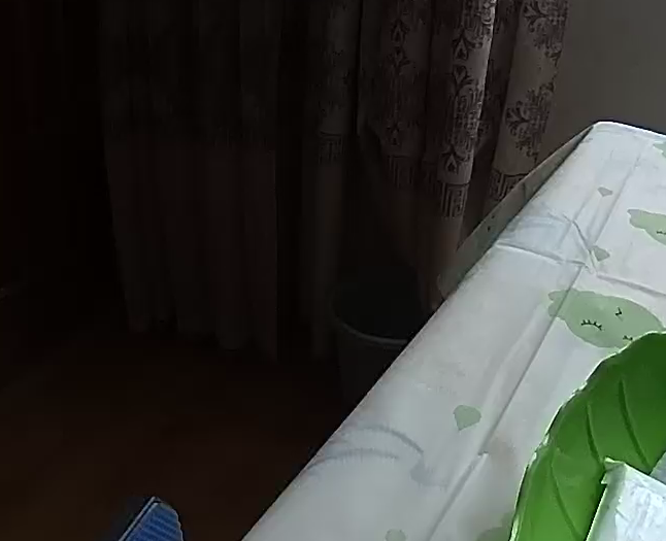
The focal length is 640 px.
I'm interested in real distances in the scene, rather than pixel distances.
Point (37, 408) from point (638, 238), distance? Round it.
Approximately 45 in
Say the depth of point (424, 465). Round it.
Approximately 9 in
Which one's nearer, point (375, 527) or point (411, 302)?
Point (375, 527)
Tell me the distance from the camera to point (540, 364). Round it.
Approximately 11 in
From this vantage point, how far off is point (37, 408)? Round it.
Approximately 45 in
Determine whether point (638, 238) is positioned at a distance of less than 6 in from the camera.
No
